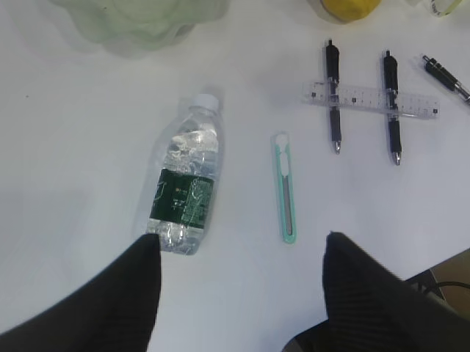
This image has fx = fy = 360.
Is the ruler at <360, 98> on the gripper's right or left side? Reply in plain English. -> Going by the photo, right.
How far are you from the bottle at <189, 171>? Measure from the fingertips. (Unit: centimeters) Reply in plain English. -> 26.4 cm from the fingertips.
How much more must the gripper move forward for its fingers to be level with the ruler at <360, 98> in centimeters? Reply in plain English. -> 34.6 cm ahead.
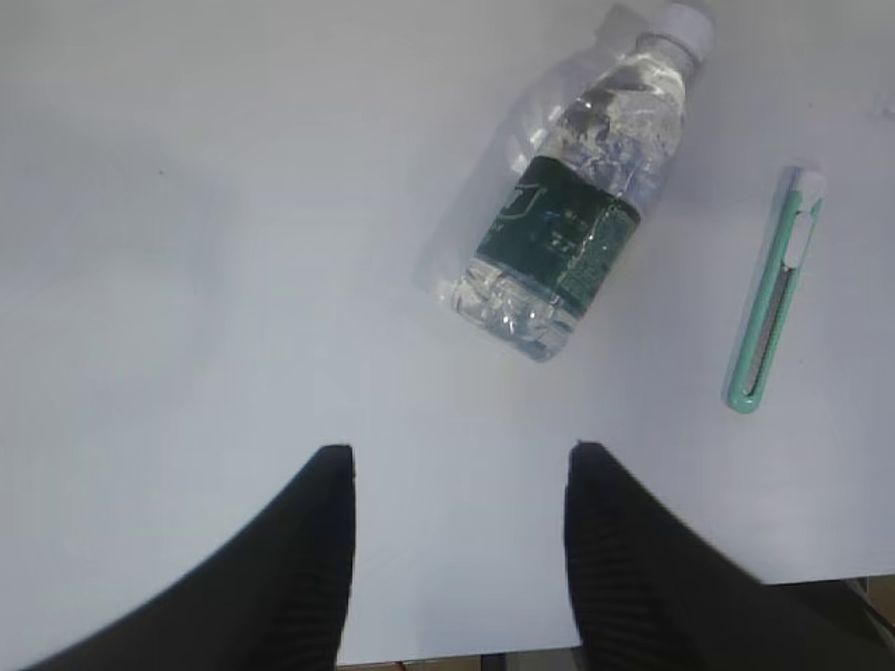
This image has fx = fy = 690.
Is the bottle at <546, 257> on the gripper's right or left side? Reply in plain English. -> Going by the photo, right.
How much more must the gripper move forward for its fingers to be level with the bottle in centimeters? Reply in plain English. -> 19.1 cm ahead.
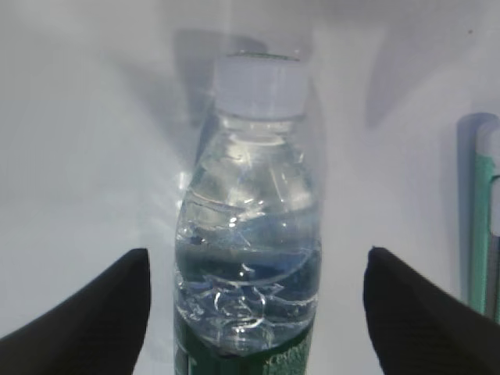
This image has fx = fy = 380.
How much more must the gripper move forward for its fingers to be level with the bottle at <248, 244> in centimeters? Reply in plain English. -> 1.6 cm ahead.
